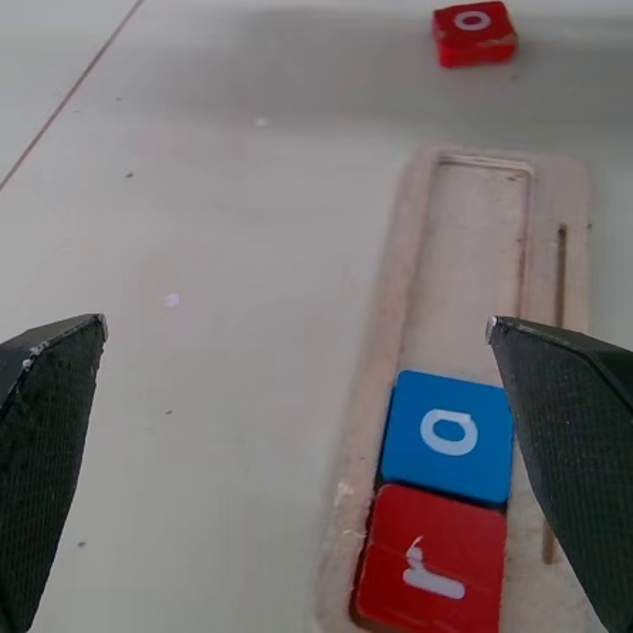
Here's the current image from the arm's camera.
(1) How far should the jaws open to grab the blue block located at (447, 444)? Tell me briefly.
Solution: Just about 31 millimetres.
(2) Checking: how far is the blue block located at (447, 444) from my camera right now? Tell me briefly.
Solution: The blue block located at (447, 444) sits about 145 millimetres away.
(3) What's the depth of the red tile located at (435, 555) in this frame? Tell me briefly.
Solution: Roughly 132 millimetres.
